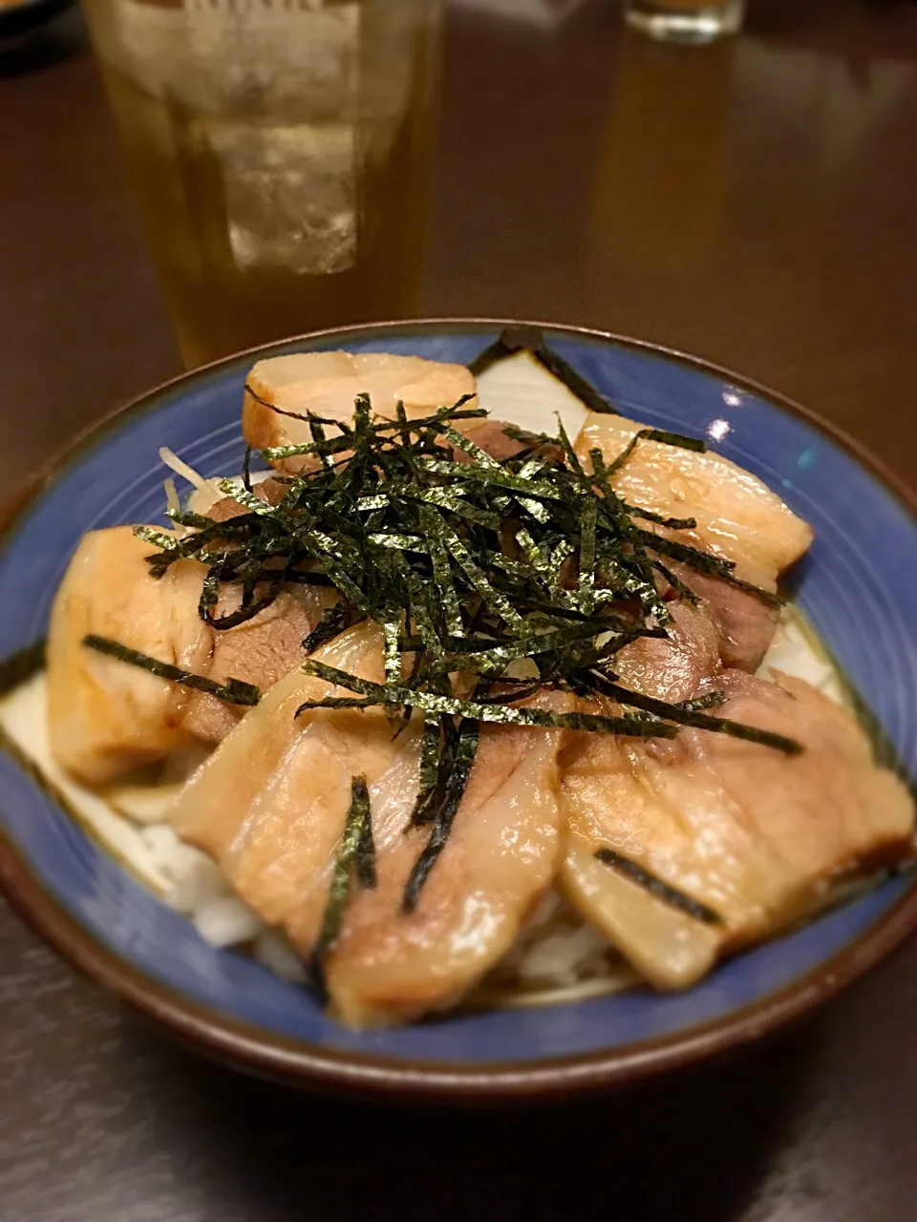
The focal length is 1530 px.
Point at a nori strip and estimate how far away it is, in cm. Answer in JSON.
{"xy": [344, 876], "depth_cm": 23.2}
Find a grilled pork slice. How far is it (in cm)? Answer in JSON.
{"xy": [304, 830], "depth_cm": 23.9}
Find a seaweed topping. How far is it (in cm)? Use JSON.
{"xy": [462, 579], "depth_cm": 27.1}
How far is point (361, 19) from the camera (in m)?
0.317
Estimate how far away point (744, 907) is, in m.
0.226
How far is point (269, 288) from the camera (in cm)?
35.9
